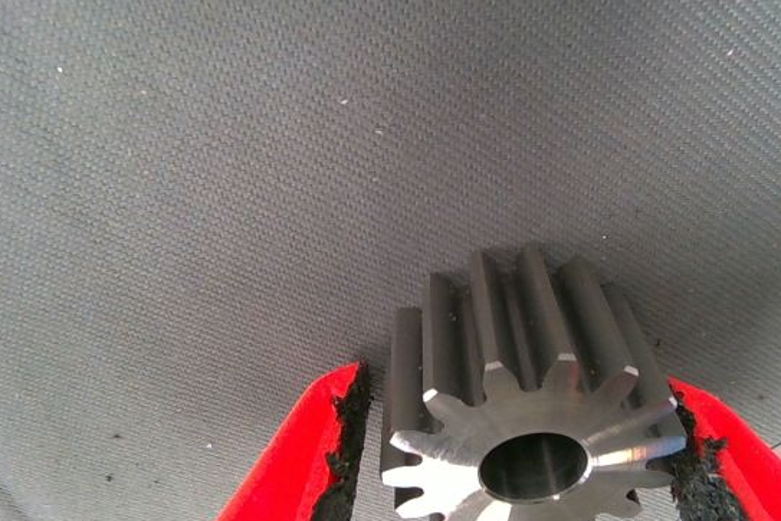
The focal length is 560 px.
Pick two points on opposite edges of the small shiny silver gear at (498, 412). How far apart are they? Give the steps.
Actual size ≈ 4.1 cm
Edge pixels: (382, 469), (644, 342)
Size in the image = √((644 − 382)² + (469 − 342)²) = 291 px
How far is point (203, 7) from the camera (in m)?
0.06
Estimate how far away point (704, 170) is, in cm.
7.9
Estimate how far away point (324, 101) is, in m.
0.07
